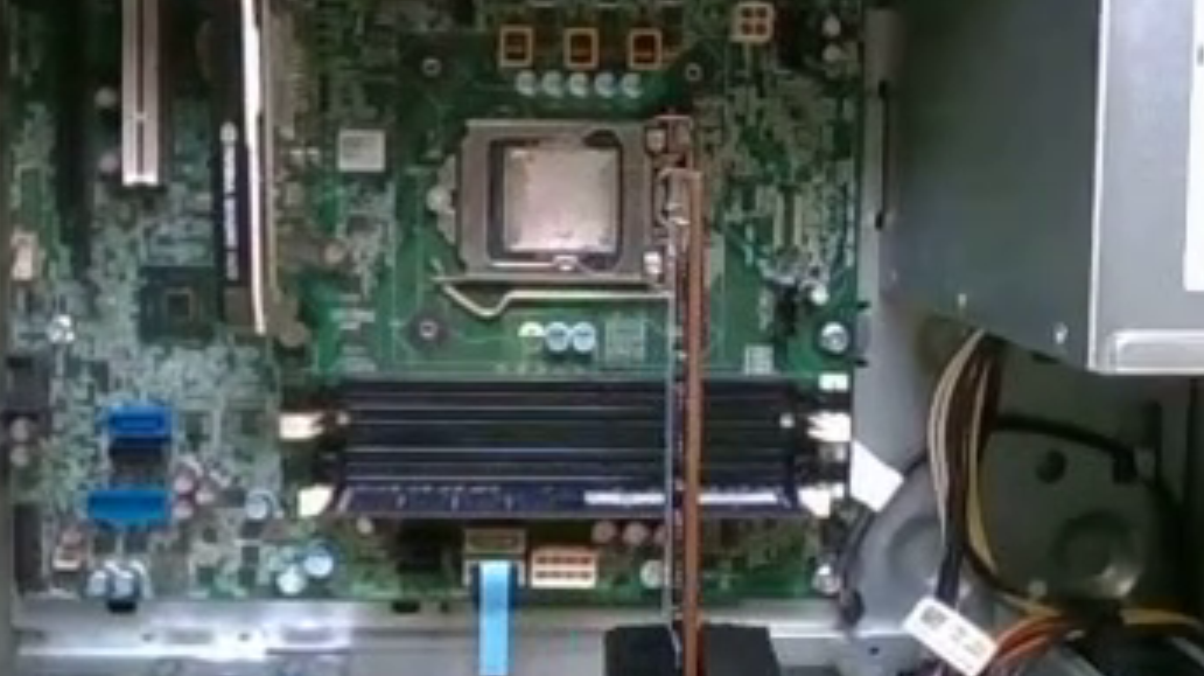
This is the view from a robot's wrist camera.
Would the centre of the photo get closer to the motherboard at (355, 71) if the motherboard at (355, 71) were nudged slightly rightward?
yes

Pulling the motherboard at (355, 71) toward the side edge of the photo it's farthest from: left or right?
right

